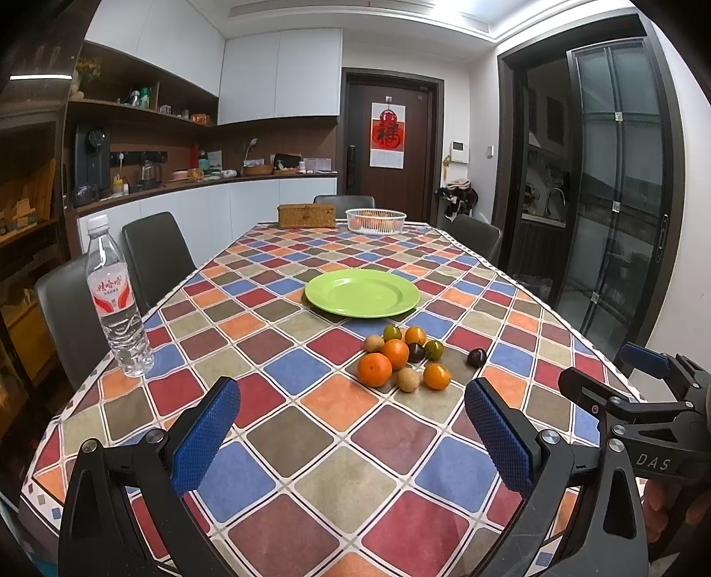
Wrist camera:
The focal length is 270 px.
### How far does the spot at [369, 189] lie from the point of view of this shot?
Around 2515 millimeters

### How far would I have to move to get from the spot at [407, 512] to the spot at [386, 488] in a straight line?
Around 30 millimeters

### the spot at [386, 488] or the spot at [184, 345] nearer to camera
The spot at [386, 488]

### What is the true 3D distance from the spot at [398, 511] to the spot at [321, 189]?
Around 2192 millimeters

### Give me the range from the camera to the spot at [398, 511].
Around 175 millimeters

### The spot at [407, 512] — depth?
Around 174 millimeters

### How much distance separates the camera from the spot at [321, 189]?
Around 2061 millimeters

